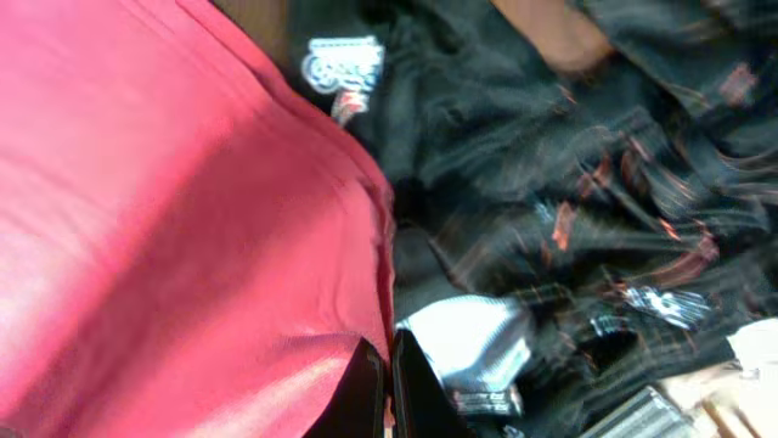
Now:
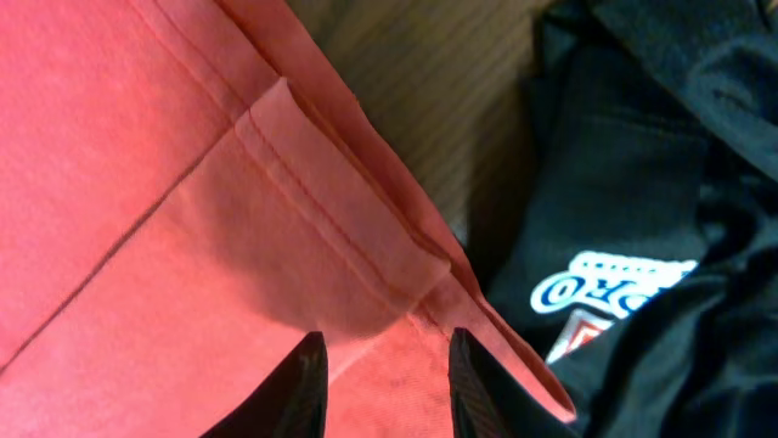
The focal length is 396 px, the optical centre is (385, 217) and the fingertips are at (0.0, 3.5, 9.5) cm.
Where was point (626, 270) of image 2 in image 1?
[339, 46]
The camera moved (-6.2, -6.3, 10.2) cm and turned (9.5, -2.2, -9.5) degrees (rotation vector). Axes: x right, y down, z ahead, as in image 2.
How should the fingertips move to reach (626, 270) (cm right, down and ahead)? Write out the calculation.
Same point in image 1: (339, 46)
Lens distortion: small
Without the rotation = (339, 46) rotated by (-9.5, 2.2, 9.5) degrees = (378, 116)
Disparity in x = 378 - 626 = -248 px
Pixels from centre = 378 - 385 = -7 px
Depth = (focal length * move right - pixels from centre * move ahead) / disparity = (396 * (-6.2) - (-7) * 10.2) / (-248) = (-2455.2 - (-71.4)) / (-248) = -2383.8 / (-248) = 9.6 cm
Right of the camera = (x - centre x) * depth / focal length = (626 - 385) * 9.6 / 396 = 5.8 cm
Down from the camera = (y - centre y) * depth / focal length = (270 - 217) * 9.6 / 396 = 1.3 cm
Offset = (right, down, depth) - fingertips = (5.8, 1.3, 9.6) - (0.0, 3.5, 9.5) = (5.8, -2.2, 0.1) cm
If I closed now, would that point be between the fingertips? no
